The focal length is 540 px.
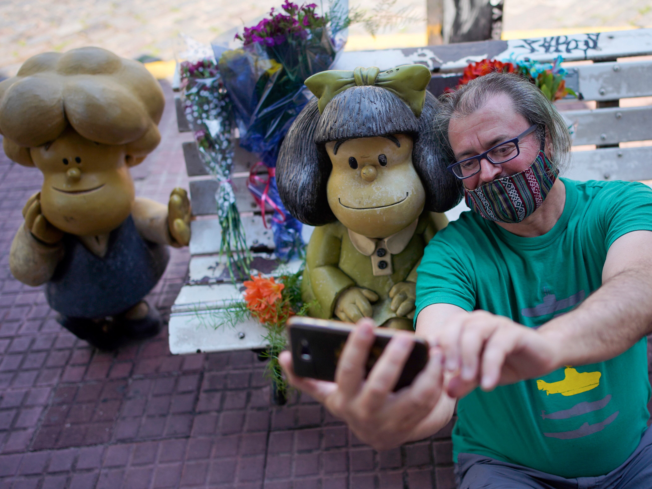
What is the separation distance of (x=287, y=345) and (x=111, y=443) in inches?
47.4

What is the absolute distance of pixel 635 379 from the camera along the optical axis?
1855mm

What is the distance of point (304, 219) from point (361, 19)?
1325 mm

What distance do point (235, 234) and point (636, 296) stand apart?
2.14 meters

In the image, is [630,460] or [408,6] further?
[408,6]

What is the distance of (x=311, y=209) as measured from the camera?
2096 millimetres

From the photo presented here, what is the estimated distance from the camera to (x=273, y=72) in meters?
2.70

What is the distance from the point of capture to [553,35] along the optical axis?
562cm

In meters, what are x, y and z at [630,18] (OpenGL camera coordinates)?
(4.08, 3.03, -7.20)

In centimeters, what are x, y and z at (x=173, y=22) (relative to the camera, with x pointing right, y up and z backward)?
(-243, 352, -853)

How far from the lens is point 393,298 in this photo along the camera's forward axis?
2233mm

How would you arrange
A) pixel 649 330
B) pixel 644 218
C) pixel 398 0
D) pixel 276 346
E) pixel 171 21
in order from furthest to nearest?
pixel 171 21, pixel 398 0, pixel 276 346, pixel 644 218, pixel 649 330

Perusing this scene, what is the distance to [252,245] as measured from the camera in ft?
10.4

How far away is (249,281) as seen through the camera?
2.51m

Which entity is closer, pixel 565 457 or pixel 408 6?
pixel 565 457

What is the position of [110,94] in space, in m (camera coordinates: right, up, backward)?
(-1.02, 0.72, -2.55)

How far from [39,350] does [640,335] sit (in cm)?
353

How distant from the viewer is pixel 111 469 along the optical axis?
2.80 m

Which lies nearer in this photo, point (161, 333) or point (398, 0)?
point (161, 333)

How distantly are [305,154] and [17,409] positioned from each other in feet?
8.13

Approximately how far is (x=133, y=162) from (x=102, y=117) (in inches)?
20.6

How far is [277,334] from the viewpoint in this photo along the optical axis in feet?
8.26

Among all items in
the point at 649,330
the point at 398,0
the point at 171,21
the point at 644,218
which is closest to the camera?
the point at 649,330
